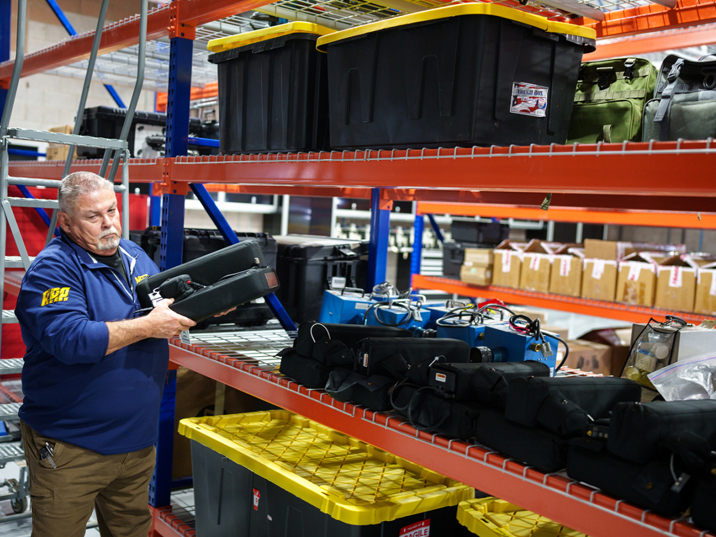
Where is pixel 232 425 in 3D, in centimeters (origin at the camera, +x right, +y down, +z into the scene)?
(-57, 71, 293)

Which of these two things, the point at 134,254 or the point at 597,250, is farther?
the point at 597,250

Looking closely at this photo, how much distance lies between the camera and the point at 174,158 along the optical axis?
116 inches

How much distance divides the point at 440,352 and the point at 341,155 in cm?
72

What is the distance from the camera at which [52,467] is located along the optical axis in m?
2.21

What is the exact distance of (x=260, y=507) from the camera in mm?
2456

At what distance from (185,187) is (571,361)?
2.89 metres

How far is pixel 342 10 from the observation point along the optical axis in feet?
9.78

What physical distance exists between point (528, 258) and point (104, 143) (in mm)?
3578

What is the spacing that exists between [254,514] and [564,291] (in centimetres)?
341

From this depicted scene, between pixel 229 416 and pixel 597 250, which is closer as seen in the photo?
pixel 229 416

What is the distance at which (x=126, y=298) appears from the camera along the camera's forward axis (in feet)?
7.64

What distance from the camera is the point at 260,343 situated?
3064 mm

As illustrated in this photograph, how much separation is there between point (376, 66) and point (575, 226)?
38.4ft

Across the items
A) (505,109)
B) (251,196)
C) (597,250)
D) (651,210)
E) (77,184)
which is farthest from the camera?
(251,196)

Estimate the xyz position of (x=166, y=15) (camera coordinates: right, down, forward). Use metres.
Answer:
(-0.90, -1.18, 3.04)

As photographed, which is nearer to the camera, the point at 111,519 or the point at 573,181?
the point at 573,181

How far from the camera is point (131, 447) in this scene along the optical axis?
7.62 ft

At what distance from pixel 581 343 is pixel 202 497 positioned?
3.07 meters

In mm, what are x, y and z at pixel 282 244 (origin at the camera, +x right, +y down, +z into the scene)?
(-409, -130, 3518)

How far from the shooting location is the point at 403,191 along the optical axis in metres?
3.66

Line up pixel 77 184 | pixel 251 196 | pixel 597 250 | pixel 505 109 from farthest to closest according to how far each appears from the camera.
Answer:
1. pixel 251 196
2. pixel 597 250
3. pixel 77 184
4. pixel 505 109

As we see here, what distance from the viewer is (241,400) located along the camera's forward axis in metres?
3.53
